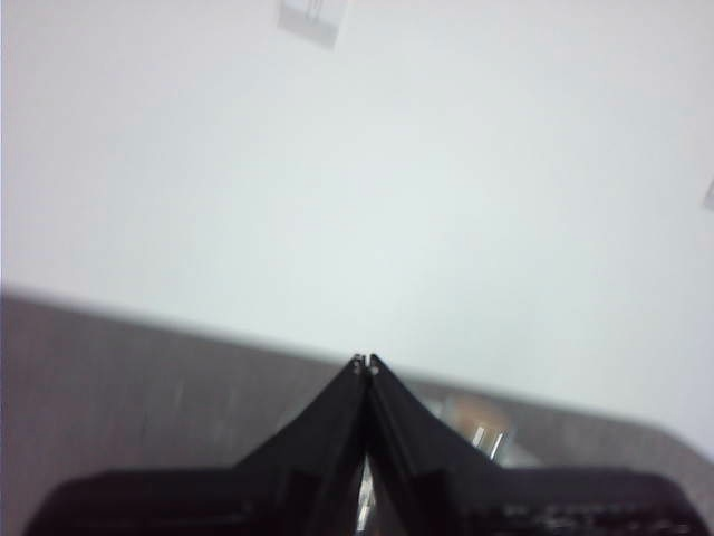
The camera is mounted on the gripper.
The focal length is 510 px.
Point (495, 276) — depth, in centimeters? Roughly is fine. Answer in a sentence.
Point (495, 276) is at a depth of 91 cm.
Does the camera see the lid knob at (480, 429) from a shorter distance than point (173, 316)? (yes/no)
Yes
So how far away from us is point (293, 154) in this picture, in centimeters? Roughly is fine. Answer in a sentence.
Point (293, 154) has a depth from the camera of 77 cm.
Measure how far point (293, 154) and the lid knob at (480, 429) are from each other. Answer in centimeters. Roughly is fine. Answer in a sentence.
Point (293, 154) and the lid knob at (480, 429) are 56 cm apart.
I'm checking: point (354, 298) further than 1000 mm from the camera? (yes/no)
No
